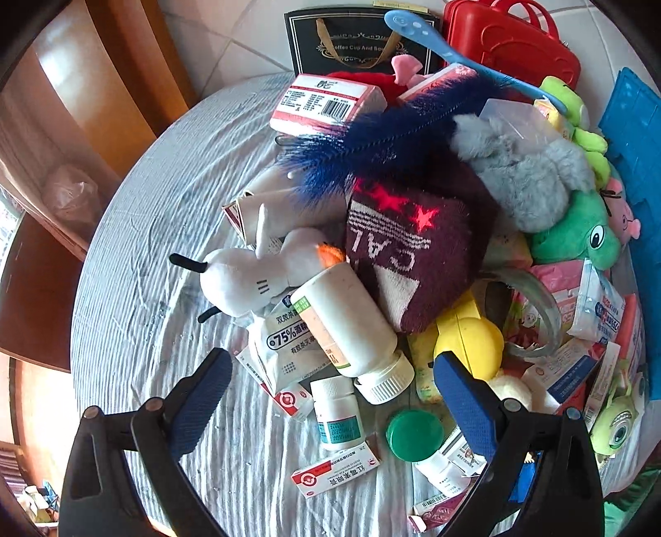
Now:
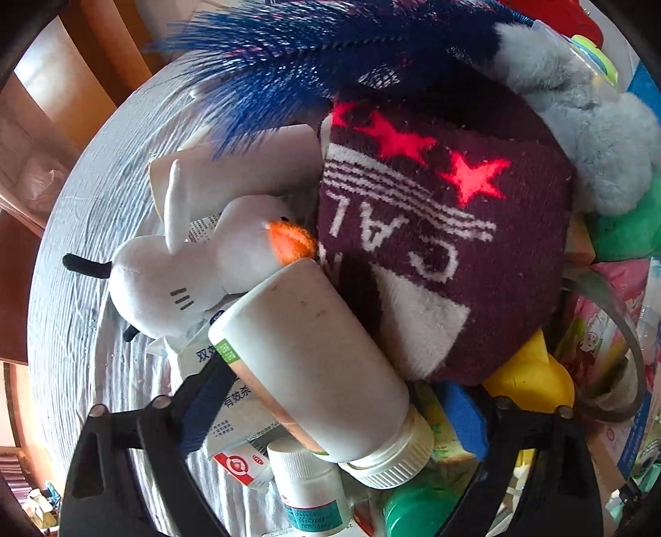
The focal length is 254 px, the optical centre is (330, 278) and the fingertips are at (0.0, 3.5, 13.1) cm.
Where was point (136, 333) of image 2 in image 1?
[213, 314]
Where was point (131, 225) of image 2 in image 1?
[198, 240]
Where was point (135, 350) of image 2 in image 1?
[205, 329]
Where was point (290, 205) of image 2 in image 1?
[325, 234]
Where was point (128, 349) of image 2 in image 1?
[198, 329]
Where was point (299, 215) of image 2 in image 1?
[331, 240]
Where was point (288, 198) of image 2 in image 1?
[323, 229]
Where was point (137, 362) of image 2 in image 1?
[207, 338]
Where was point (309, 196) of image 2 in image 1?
[336, 229]
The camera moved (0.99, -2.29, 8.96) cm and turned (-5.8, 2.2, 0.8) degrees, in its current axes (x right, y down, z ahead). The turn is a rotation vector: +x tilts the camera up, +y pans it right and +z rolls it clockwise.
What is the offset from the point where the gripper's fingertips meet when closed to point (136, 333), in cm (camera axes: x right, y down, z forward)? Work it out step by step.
Match in image 1: (213, 314)
Lens distortion: too large to triangulate
Depth ≈ 13.6 cm
Right of the camera ≈ -13.5 cm
Down from the camera ≈ 3.8 cm
From the fingertips = (right, down, depth) - fingertips = (-13.5, 3.8, 13.6) - (0.0, 3.5, 13.1) = (-13.5, 0.3, 0.5) cm
Is that point where the fingertips would close? no
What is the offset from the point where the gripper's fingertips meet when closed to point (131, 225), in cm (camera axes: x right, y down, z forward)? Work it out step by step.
Match in image 1: (198, 240)
Lens distortion: too large to triangulate
Depth ≈ 17.6 cm
Right of the camera ≈ -18.2 cm
Down from the camera ≈ -4.9 cm
From the fingertips = (right, down, depth) - fingertips = (-18.2, -4.9, 17.6) - (0.0, 3.5, 13.1) = (-18.2, -8.4, 4.5) cm
Is that point where the fingertips would close? no
